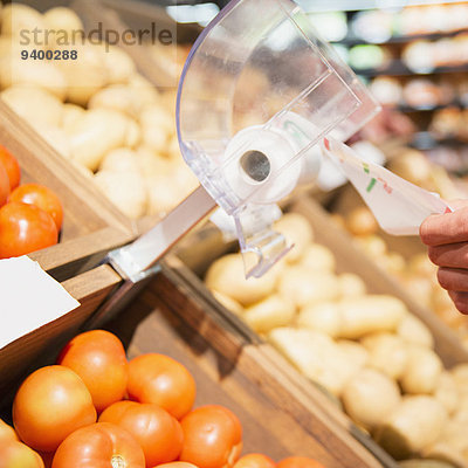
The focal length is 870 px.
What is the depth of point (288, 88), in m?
0.757
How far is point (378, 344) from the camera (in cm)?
110.9
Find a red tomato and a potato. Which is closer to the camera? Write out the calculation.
Red tomato: at (50, 407), depth: about 70.5 cm
Potato: at (316, 357), depth: about 99.1 cm
Comparison: 70.5 < 99.1
Closer: red tomato
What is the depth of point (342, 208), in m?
1.389
